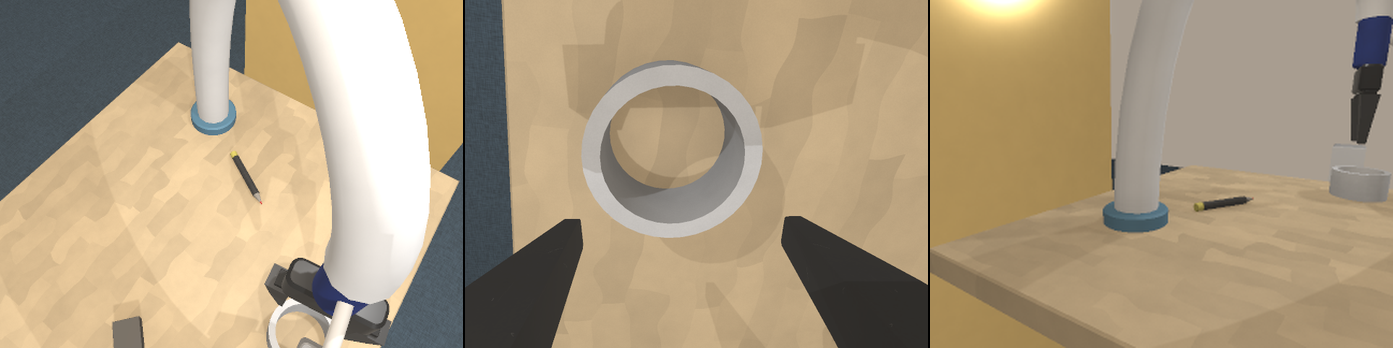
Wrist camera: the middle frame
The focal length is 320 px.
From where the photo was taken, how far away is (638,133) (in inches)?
8.24

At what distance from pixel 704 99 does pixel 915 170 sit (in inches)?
6.49

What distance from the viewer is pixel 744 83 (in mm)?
208

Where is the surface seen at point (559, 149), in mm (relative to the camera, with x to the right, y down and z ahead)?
(-91, -16, 205)

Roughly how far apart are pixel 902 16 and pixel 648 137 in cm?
17.1

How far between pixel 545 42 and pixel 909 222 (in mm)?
291

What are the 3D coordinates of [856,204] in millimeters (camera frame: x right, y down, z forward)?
(119, 22, 254)

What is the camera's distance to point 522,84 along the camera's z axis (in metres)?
0.19

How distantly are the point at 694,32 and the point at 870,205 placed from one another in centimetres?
18.2

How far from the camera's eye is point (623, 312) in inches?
10.36

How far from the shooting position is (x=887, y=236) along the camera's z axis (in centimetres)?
27.0

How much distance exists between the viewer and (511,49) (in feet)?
0.59

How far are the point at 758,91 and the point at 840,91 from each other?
5.5cm

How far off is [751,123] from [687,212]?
0.06m

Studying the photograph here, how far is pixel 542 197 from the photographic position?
216 mm

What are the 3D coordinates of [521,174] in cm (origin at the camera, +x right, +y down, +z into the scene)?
(-11.8, 0.0, 20.7)

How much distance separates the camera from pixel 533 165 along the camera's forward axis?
0.21m

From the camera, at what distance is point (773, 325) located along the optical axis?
29.0 cm
